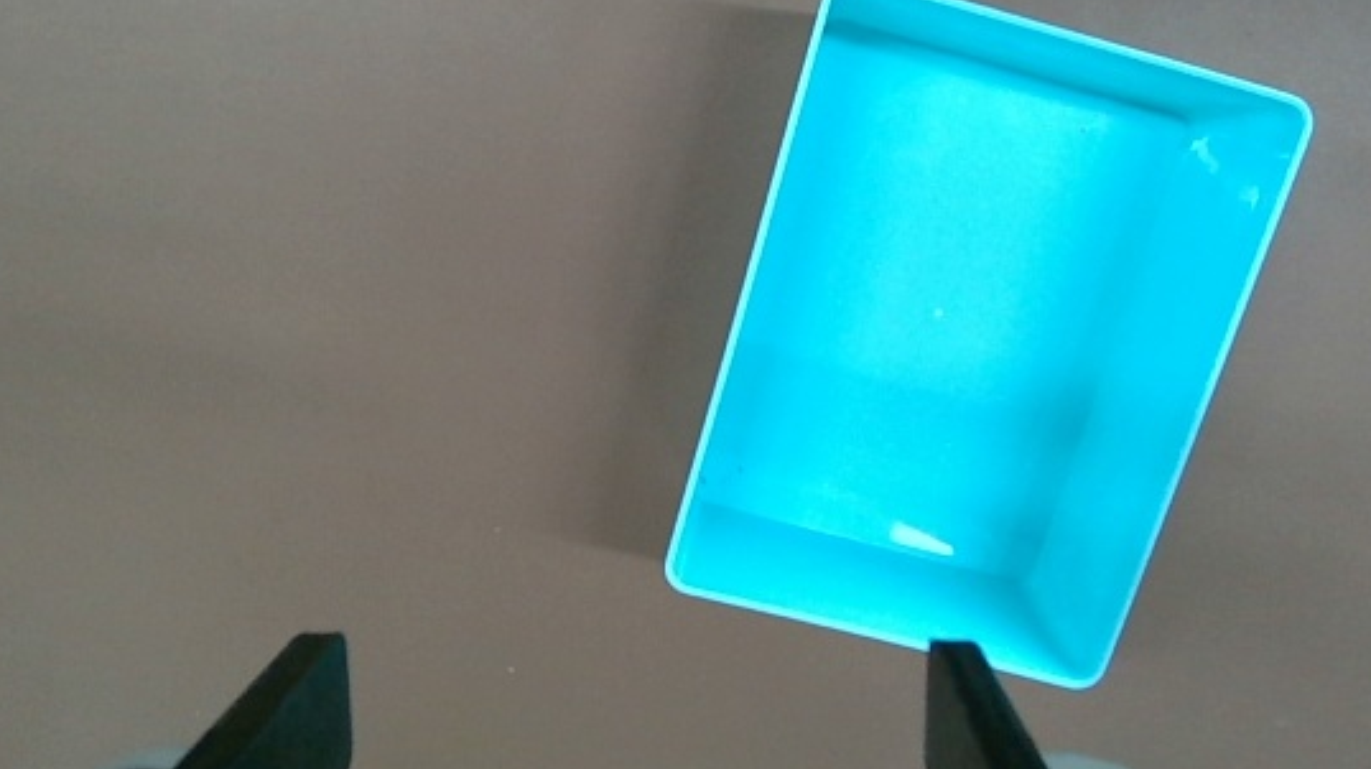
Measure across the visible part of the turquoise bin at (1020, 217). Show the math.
Actual size: about 25.1 cm
Edge pixels: (747, 274), (1206, 404)
Apparent size = sqrt((1206 - 747)^2 + (404 - 274)^2) = 477 px
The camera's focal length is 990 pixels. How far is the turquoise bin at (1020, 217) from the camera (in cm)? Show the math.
Distance = focal length * actual size / apparent size = 990 * 25.1 / 477 = 52.1 cm
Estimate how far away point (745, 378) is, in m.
0.592
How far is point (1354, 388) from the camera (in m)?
0.592
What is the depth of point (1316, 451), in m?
0.600
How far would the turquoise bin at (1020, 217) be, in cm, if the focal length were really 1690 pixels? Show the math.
Distance = focal length * actual size / apparent size = 1690 * 25.1 / 477 = 88.9 cm
